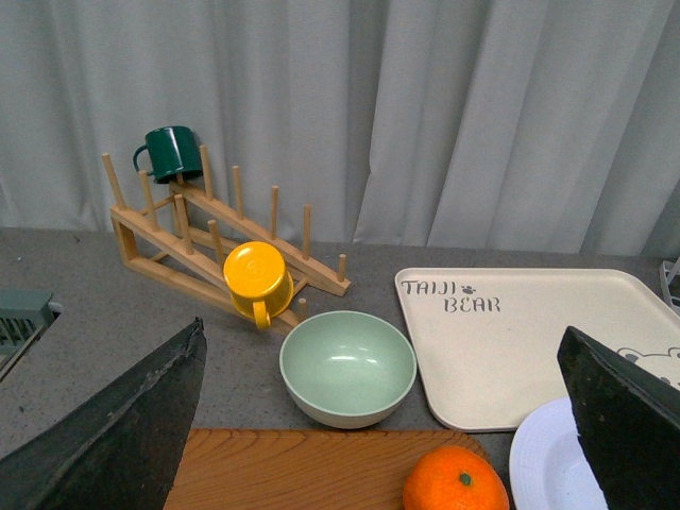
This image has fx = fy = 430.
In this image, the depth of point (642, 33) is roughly 21.5 in.
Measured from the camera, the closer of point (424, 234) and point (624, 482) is point (624, 482).
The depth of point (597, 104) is 23.4 in.
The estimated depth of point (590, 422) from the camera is 3.4 in.
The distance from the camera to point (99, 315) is 21.2 in.
